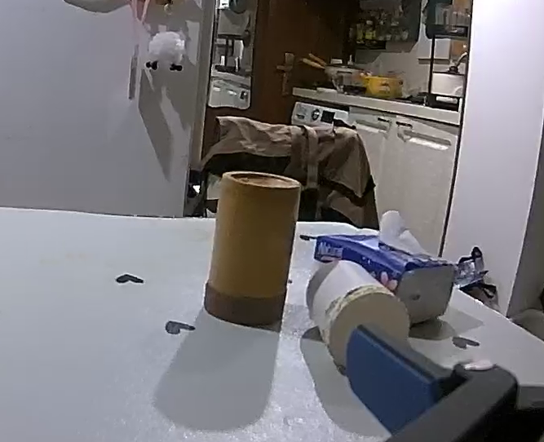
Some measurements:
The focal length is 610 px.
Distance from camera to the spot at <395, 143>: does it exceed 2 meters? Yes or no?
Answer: Yes.
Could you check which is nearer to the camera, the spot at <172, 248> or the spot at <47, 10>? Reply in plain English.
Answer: Between the spot at <172, 248> and the spot at <47, 10>, the one more in the foreground is the spot at <172, 248>.
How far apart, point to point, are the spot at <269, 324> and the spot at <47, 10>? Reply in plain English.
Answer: From the spot at <269, 324> to the spot at <47, 10> it is 1.03 meters.
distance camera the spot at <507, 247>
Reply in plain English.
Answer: The distance from the camera to the spot at <507, 247> is 1.83 meters.
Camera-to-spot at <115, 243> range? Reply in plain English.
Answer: The distance from the camera to the spot at <115, 243> is 0.68 meters.
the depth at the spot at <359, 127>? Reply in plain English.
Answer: Seen from the camera, the spot at <359, 127> lies at a depth of 2.81 meters.
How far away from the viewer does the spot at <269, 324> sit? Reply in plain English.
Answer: The estimated depth of the spot at <269, 324> from the camera is 0.52 meters.
